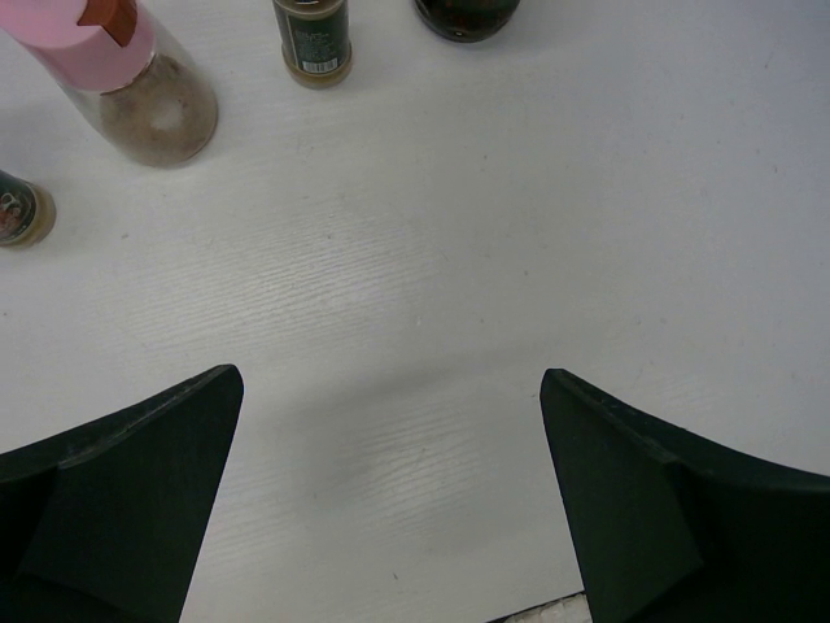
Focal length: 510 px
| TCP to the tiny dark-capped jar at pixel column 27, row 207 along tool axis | 123 millimeters |
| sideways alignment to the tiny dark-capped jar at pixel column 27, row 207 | left: 189 millimeters |
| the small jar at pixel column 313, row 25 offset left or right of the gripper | left: 40 millimeters |
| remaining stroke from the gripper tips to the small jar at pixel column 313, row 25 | 173 millimeters |
